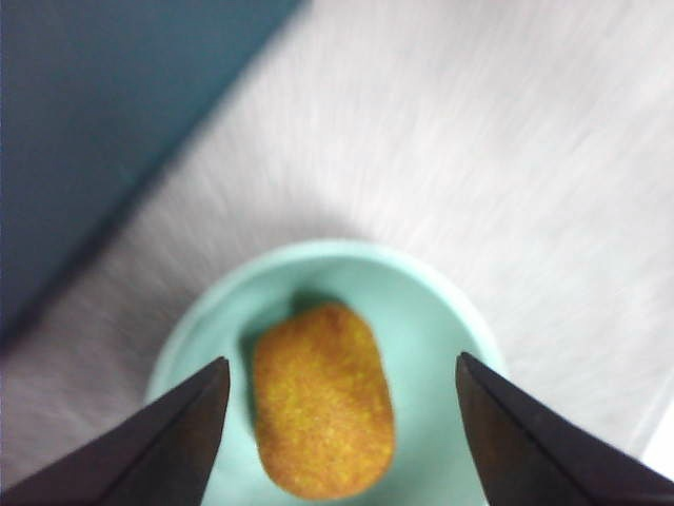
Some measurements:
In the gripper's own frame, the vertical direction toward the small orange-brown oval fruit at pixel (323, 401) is down.
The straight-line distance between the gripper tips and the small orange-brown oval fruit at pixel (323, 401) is 1.9 inches.
